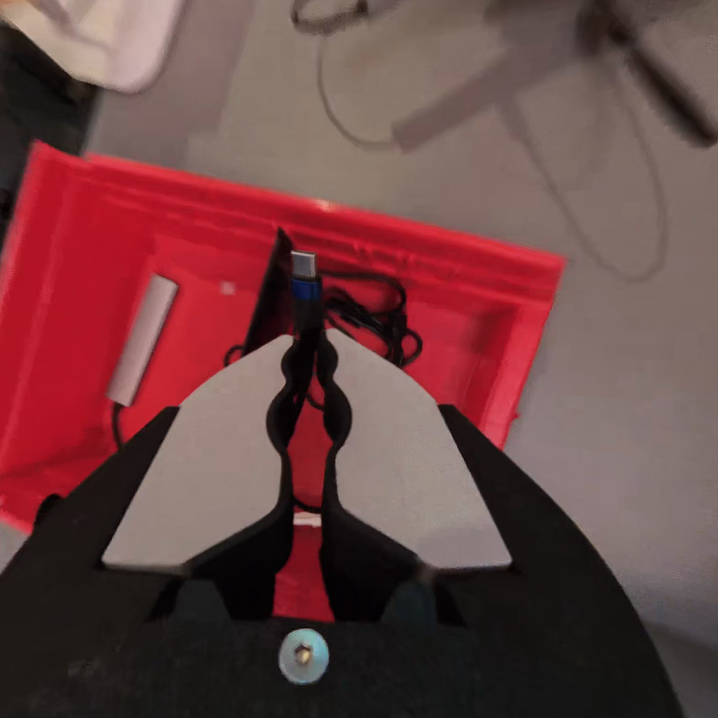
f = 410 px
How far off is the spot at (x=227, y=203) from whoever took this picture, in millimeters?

218 millimeters

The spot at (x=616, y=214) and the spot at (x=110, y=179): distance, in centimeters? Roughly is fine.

31 centimeters

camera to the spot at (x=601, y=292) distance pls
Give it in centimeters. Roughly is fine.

28 centimeters

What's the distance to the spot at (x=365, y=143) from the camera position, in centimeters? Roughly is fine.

30 centimeters

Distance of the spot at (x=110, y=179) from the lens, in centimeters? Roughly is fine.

23 centimeters

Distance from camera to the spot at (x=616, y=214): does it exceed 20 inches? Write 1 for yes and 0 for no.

0

